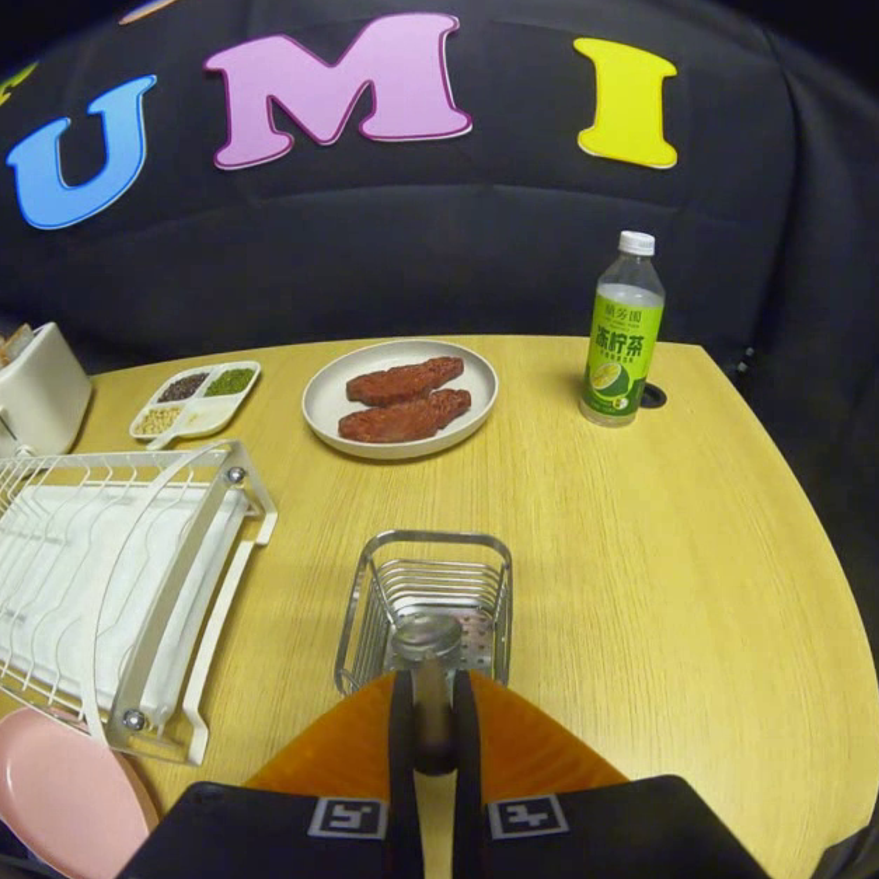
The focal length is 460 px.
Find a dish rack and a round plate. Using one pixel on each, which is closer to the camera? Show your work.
Dish rack: pixel (73, 581), depth ≈ 31.3 cm
Round plate: pixel (330, 405), depth ≈ 46.0 cm
Depths: 31.3 < 46.0
Closer: dish rack
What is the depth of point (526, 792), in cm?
7.4
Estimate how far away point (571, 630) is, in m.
0.274
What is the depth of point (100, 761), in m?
0.184
